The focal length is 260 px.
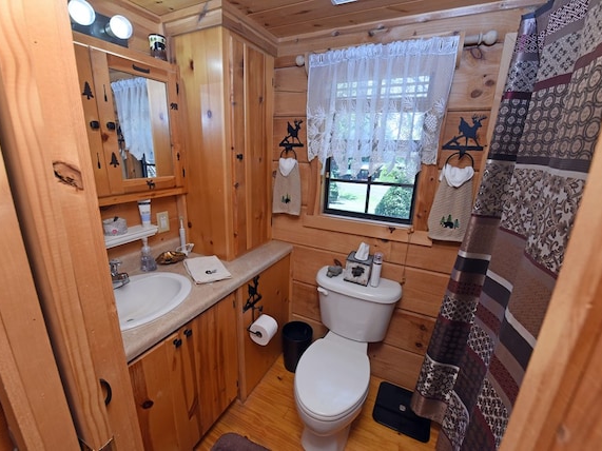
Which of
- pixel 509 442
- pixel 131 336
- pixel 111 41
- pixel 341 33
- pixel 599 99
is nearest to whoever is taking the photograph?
pixel 509 442

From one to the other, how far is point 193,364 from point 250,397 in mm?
672

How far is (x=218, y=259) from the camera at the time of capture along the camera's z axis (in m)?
1.54

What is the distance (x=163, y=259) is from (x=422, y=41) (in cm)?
174

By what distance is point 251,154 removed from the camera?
156 centimetres

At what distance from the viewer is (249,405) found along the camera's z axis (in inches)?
61.9

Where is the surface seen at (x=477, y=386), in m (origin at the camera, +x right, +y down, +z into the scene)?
(0.62, 0.57, 0.94)

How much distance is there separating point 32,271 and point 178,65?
1.38 metres

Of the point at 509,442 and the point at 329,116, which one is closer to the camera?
the point at 509,442

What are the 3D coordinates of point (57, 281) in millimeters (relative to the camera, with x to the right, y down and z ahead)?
(-371, 86, 393)

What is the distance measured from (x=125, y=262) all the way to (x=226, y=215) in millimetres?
566

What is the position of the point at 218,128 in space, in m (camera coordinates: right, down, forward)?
(-0.43, -0.51, 1.37)

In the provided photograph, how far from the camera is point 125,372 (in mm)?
529

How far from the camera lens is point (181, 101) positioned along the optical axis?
1428 mm

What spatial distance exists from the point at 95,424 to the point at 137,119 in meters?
1.25

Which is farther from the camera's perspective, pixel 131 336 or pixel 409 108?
pixel 409 108

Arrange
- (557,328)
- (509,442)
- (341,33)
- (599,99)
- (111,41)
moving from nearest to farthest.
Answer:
(557,328) < (509,442) < (599,99) < (111,41) < (341,33)

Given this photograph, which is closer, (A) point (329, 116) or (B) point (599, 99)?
(B) point (599, 99)

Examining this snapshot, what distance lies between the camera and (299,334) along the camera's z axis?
1.85 metres

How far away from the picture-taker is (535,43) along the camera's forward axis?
34.8 inches

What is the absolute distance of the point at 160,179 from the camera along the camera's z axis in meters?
1.39

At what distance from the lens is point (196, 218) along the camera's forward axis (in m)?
1.60

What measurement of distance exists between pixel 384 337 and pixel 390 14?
5.74 ft
